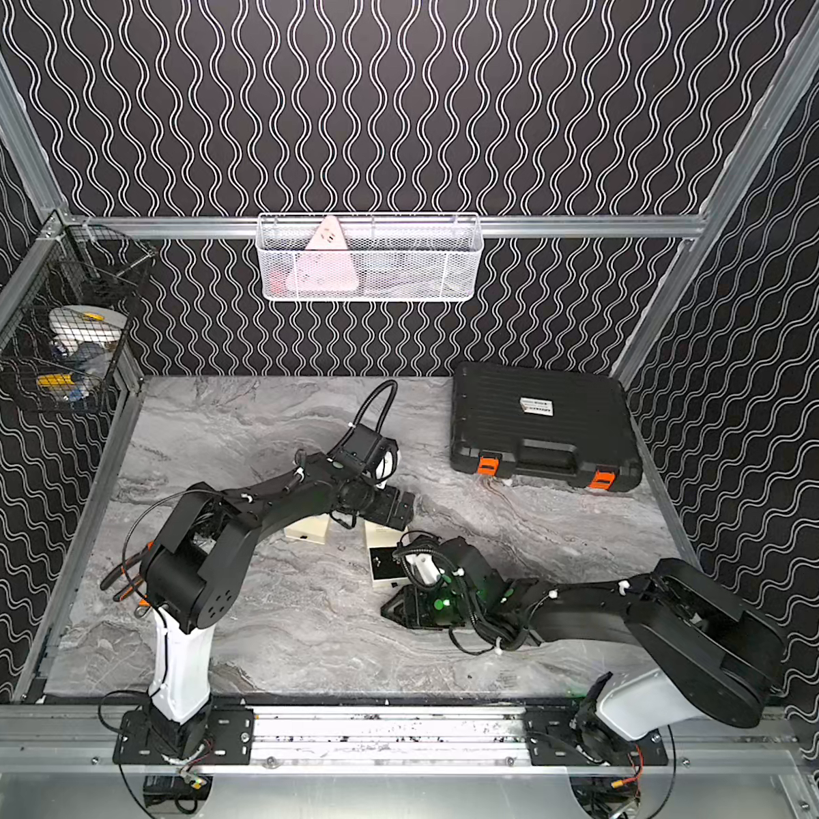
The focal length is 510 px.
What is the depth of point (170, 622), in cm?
54.3
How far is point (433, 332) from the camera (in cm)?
117.2
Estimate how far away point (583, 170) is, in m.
0.898
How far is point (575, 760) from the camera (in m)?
0.737
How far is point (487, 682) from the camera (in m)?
0.814
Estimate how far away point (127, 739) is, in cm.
75.1
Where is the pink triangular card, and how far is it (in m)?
(328, 265), 0.878 m
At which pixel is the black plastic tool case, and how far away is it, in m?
(506, 422), 1.065 m
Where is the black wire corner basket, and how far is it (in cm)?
(58, 341), 84.5 cm
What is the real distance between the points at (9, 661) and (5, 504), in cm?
25.6
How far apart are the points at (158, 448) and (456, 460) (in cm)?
63.5
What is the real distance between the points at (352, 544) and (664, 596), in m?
0.550
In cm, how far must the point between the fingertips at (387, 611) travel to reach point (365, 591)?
5.5
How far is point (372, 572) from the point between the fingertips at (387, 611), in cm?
6.8
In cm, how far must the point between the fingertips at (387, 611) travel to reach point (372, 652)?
6.9
